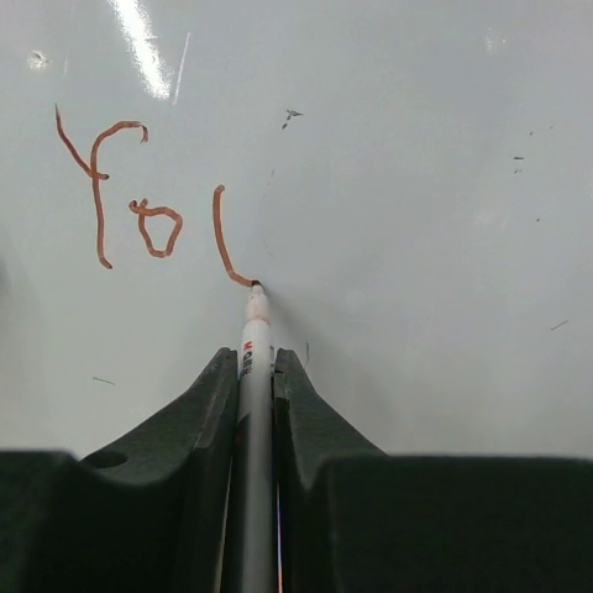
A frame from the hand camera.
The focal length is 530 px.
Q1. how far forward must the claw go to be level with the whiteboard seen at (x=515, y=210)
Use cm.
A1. 4.7

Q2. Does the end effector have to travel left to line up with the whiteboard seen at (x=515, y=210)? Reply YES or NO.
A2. NO.

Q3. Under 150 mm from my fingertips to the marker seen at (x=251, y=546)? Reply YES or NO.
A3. YES.

